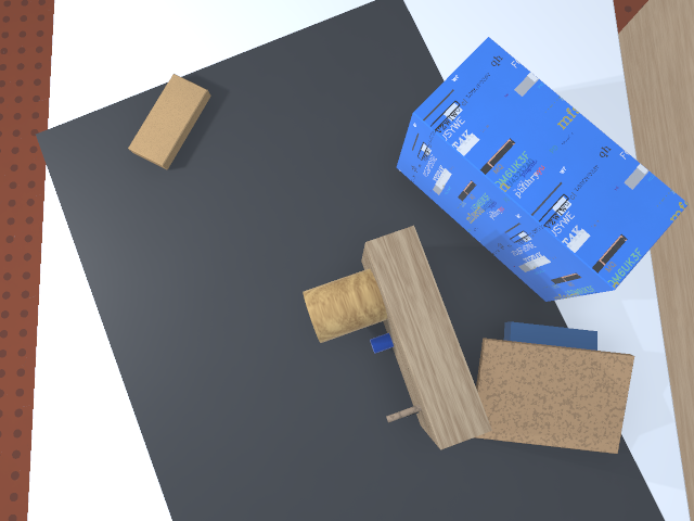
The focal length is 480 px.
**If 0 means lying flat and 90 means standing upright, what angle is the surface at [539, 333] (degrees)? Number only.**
0

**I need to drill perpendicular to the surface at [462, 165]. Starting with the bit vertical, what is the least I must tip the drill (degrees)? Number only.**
89

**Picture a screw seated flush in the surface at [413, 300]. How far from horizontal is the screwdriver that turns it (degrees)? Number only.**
90

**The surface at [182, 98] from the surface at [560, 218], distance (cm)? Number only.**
35.8

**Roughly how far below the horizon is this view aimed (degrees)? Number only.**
81

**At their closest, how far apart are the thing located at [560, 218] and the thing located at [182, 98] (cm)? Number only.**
19.8

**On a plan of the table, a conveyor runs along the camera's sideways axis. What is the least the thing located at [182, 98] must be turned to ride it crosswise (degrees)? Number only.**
26

